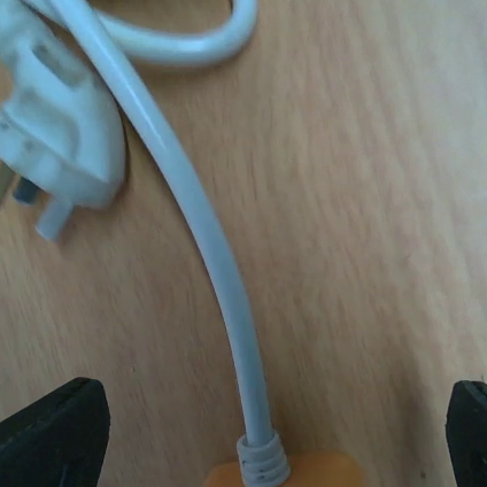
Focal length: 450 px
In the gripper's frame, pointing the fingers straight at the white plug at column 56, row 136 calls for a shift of 5 cm to the left and 5 cm up.
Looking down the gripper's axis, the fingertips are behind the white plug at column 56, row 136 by 4 cm.
